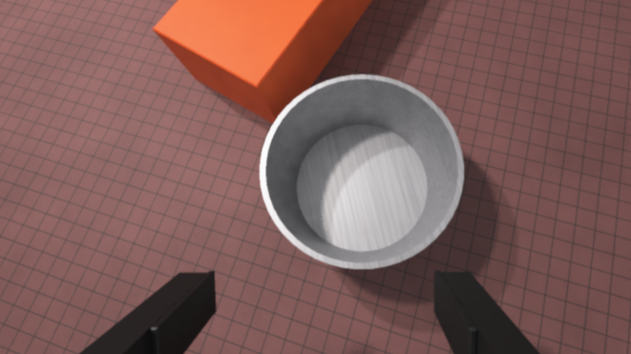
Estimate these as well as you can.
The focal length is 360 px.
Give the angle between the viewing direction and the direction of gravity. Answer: 18 degrees.
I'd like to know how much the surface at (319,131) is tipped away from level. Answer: 76 degrees.
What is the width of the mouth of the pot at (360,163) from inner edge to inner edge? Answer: 10 cm.
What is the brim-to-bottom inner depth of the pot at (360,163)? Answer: 4 cm.
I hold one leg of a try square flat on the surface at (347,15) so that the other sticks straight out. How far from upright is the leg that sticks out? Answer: 90 degrees.
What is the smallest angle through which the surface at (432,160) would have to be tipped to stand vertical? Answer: 13 degrees.
